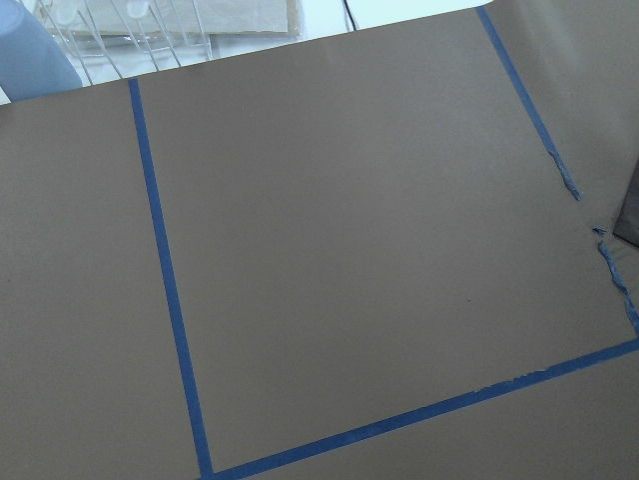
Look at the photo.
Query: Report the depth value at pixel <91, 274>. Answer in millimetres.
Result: 425 millimetres
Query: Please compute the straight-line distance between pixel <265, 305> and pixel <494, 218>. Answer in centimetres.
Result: 23.8 centimetres
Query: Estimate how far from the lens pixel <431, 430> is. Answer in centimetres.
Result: 39.2 centimetres
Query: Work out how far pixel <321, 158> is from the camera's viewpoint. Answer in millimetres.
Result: 471 millimetres
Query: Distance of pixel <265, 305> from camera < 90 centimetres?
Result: Yes
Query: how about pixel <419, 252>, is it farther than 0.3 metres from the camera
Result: Yes
